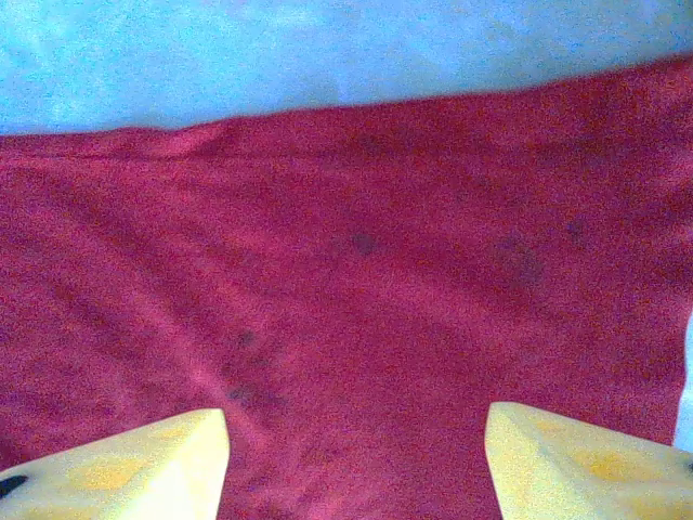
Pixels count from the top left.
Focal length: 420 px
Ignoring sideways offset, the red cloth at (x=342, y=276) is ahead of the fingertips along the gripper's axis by eight centimetres.
